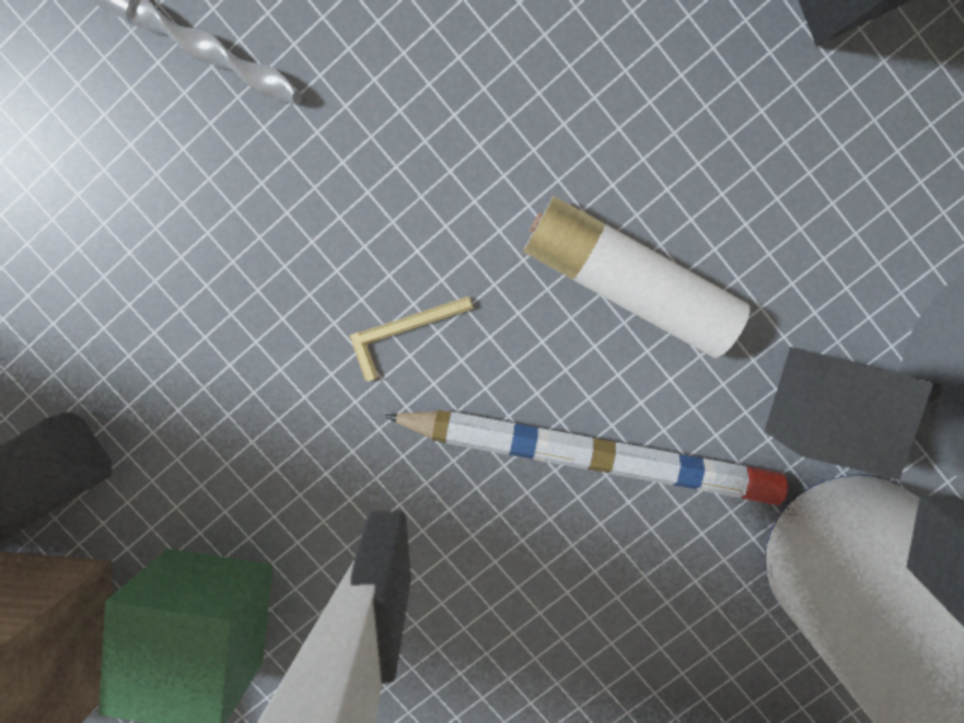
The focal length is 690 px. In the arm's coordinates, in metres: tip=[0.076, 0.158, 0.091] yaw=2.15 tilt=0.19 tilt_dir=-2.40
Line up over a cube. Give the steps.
Cube: at (184, 639)
Spot straight below the gripper: (587, 405)
Error right in the picture ≈ -0.118 m
Error up in the picture ≈ -0.057 m
Picture right, in the arm's axes = (cos(yaw), sin(yaw)) = (cos(2.15), sin(2.15)) = (-0.547, 0.837)
Picture up, in the arm's axes = (-sin(yaw), cos(yaw)) = (-0.837, -0.547)
Move = error right × picture right + error up × picture up = -0.118 × (-0.547, 0.837) + (-0.057) × (-0.837, -0.547) = (0.112, -0.068) m
New position = tip + move = (0.076, 0.158) + (0.112, -0.068) = (0.188, 0.090) m
Length of the move = √(0.112² + (-0.068)²) = 0.131 m
Lined up before the move (within 0.02 m)? 0.131 ≥ 0.02, so no
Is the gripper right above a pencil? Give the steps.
Pencil: at (598, 455)
Spot straight below the gripper: (587, 405)
Error right in the picture ≈ 0.002 m
Error up in the picture ≈ -0.013 m
Picture right, in the arm's axes = (cos(yaw), sin(yaw)) = (cos(2.15), sin(2.15)) = (-0.547, 0.837)
Picture up, in the arm's axes = (-sin(yaw), cos(yaw)) = (-0.837, -0.547)
Move = error right × picture right + error up × picture up = 0.002 × (-0.547, 0.837) + (-0.013) × (-0.837, -0.547) = (0.010, 0.009) m
New position = tip + move = (0.076, 0.158) + (0.010, 0.009) = (0.086, 0.167) m
Length of the move = √(0.010² + 0.009²) = 0.013 m
Lined up (within 0.02 m)? 0.013 < 0.02, so yes
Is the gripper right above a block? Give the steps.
Block: at (847, 413)
Spot straight below the gripper: (587, 405)
Error right in the picture ≈ 0.067 m
Error up in the picture ≈ 0.003 m
Picture right, in the arm's axes = (cos(yaw), sin(yaw)) = (cos(2.15), sin(2.15)) = (-0.547, 0.837)
Picture up, in the arm's axes = (-sin(yaw), cos(yaw)) = (-0.837, -0.547)
Move = error right × picture right + error up × picture up = 0.067 × (-0.547, 0.837) + 0.003 × (-0.837, -0.547) = (-0.039, 0.054) m
New position = tip + move = (0.076, 0.158) + (-0.039, 0.054) = (0.037, 0.212) m
Length of the move = √((-0.039)² + 0.054²) = 0.067 m
Lined up (within 0.02 m)? 0.067 ≥ 0.02, so no
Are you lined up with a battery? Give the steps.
Battery: at (636, 277)
Spot straight below the gripper: (587, 405)
Error right in the picture ≈ 0.012 m
Error up in the picture ≈ 0.041 m
Picture right, in the arm's axes = (cos(yaw), sin(yaw)) = (cos(2.15), sin(2.15)) = (-0.547, 0.837)
Picture up, in the arm's axes = (-sin(yaw), cos(yaw)) = (-0.837, -0.547)
Move = error right × picture right + error up × picture up = 0.012 × (-0.547, 0.837) + 0.041 × (-0.837, -0.547) = (-0.041, -0.012) m
New position = tip + move = (0.076, 0.158) + (-0.041, -0.012) = (0.035, 0.146) m
Length of the move = √((-0.041)² + (-0.012)²) = 0.043 m
Lined up (within 0.02 m)? 0.043 ≥ 0.02, so no
